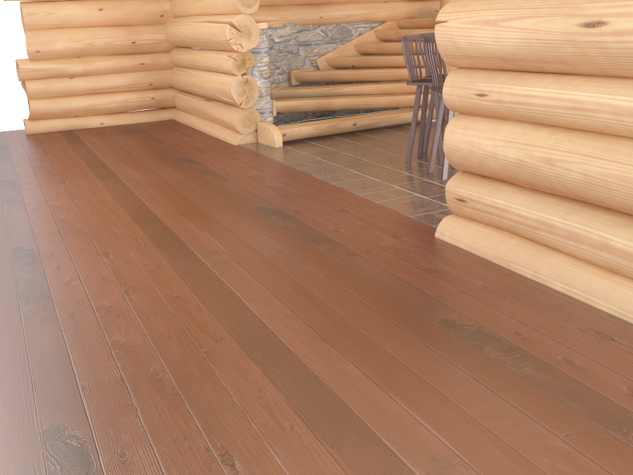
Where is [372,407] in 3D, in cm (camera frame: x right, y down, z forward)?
(23, 70, 280)

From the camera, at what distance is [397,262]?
439cm

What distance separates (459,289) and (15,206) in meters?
4.33

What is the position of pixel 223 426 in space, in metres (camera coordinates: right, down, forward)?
(-0.37, 0.76, 2.72)

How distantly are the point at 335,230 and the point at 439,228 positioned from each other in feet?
2.57

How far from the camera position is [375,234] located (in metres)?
4.96

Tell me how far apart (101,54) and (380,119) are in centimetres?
470

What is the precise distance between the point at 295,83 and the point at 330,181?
3.97m

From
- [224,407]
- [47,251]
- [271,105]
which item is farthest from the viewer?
[271,105]

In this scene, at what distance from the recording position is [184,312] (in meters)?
3.78

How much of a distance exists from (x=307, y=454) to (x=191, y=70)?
28.5ft

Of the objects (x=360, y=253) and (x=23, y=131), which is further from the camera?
(x=23, y=131)

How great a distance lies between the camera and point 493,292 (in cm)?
386

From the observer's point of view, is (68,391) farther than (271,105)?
No

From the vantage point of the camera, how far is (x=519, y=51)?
3.86 meters

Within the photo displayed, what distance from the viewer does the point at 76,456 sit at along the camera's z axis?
2571 mm

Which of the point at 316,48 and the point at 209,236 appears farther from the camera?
the point at 316,48

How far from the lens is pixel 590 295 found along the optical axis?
3633 millimetres

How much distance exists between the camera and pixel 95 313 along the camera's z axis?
3819mm

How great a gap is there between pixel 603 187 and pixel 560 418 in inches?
53.7

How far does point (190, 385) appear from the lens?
119 inches

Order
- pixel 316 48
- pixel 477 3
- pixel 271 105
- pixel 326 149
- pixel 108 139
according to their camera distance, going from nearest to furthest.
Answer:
1. pixel 477 3
2. pixel 326 149
3. pixel 271 105
4. pixel 108 139
5. pixel 316 48

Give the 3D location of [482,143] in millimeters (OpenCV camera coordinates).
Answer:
(1062, -604, 4290)
